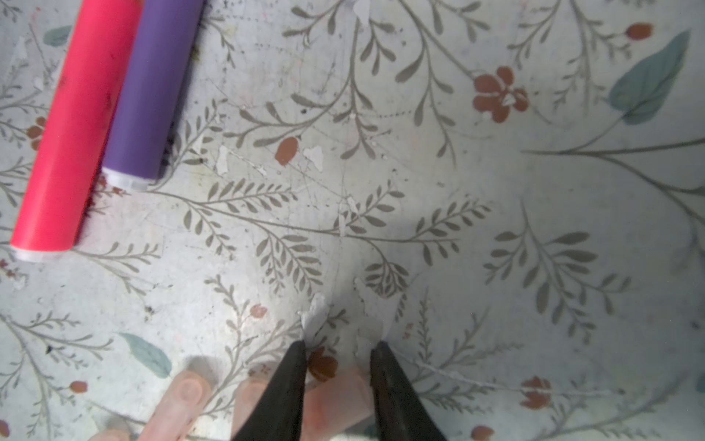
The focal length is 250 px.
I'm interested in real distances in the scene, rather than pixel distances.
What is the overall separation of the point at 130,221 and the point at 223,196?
41mm

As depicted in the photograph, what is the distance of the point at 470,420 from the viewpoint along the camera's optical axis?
95mm

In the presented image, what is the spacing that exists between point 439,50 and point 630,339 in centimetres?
12.0

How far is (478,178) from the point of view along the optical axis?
3.55 inches

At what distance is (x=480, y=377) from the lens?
0.09 meters

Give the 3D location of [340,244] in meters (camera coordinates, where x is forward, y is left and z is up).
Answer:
(0.095, 0.000, -0.010)

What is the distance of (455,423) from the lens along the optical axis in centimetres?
9.5

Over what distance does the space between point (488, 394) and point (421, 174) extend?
0.08 m

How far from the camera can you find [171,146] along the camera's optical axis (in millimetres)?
98

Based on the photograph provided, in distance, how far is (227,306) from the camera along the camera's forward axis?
0.326 feet

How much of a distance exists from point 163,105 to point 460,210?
0.11 meters

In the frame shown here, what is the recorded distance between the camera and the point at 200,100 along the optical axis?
96mm

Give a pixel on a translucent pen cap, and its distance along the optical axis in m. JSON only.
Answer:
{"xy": [335, 405], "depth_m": 0.098}

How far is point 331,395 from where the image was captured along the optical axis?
9.8 centimetres

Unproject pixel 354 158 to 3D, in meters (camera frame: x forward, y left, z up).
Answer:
(0.093, -0.006, 0.020)
